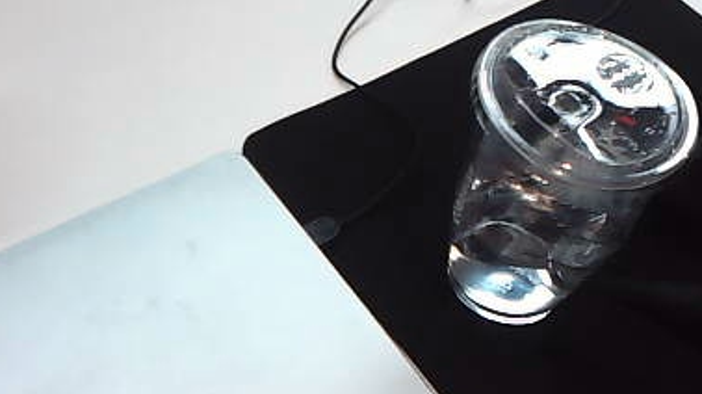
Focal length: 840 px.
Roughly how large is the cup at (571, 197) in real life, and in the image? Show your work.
Actual size ≈ 14.0 cm
Edge pixels: (556, 303), (596, 28)
Apparent size = √((596 − 556)² + (303 − 28)²) = 278 px
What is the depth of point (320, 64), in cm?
54.8
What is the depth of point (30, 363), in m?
0.371
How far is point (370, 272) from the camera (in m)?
0.449
